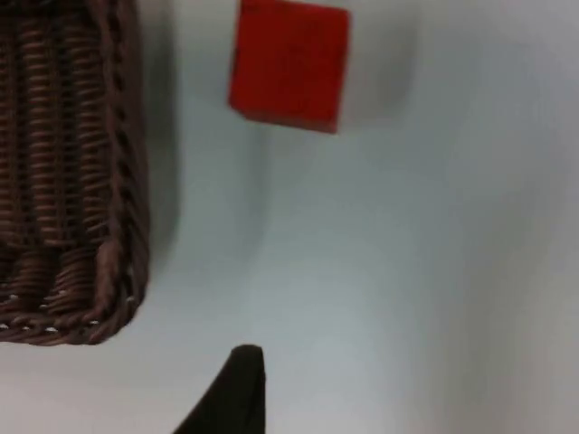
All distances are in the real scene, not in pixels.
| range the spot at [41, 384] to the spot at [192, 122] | 16.6 centimetres |
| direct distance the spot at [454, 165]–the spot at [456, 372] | 10.6 centimetres |
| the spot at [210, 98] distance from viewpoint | 28.9 centimetres |
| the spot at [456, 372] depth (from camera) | 28.2 centimetres |
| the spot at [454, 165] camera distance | 27.8 centimetres |
